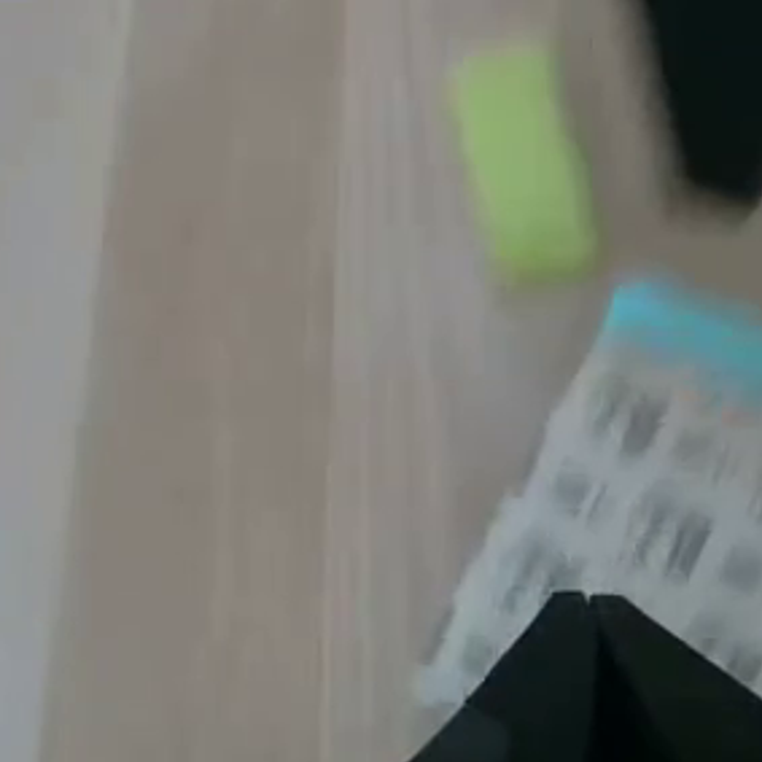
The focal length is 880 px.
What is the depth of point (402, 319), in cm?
16.3
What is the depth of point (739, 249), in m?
0.16
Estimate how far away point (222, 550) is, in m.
0.15
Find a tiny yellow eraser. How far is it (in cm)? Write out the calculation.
Pixel: (521, 160)
Edge pixels: (466, 178), (578, 149)
Size in pixels = √((578 - 466)² + (178 - 149)²) = 116 px
Real size ≈ 2.3 cm
Distance = focal length · real size / size in pixels = 880 · 2.3 / 116 = 17.4 cm
